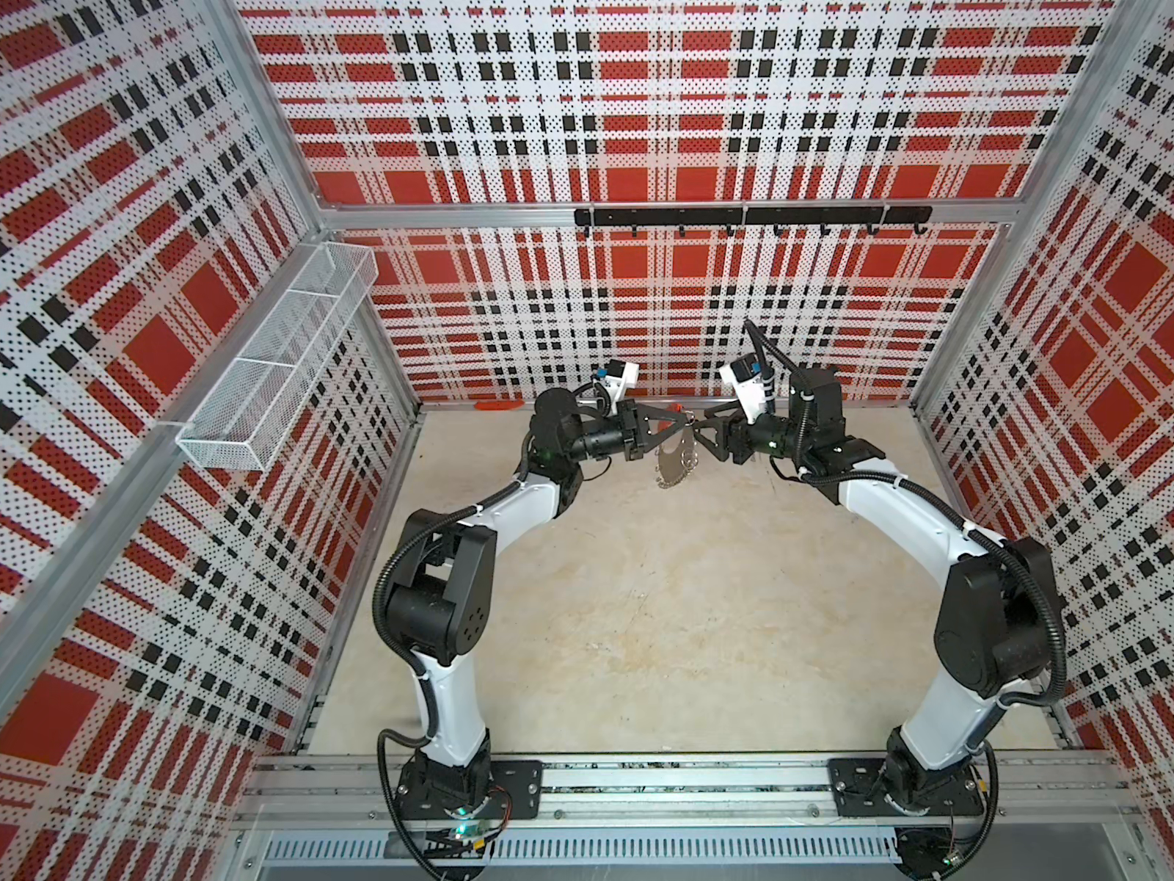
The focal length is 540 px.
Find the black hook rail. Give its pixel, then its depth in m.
(874, 216), 0.905 m
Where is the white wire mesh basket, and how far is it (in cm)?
(243, 424), 69.8 cm
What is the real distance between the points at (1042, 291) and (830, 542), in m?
0.553
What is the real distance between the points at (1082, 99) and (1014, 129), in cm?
8.3
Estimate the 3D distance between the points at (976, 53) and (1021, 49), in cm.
6.2
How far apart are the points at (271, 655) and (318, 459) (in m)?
0.325
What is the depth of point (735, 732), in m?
0.796
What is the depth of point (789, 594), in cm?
95.1
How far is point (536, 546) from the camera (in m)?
1.007
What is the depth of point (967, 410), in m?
1.114
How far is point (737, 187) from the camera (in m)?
0.911
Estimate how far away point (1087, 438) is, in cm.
80.8
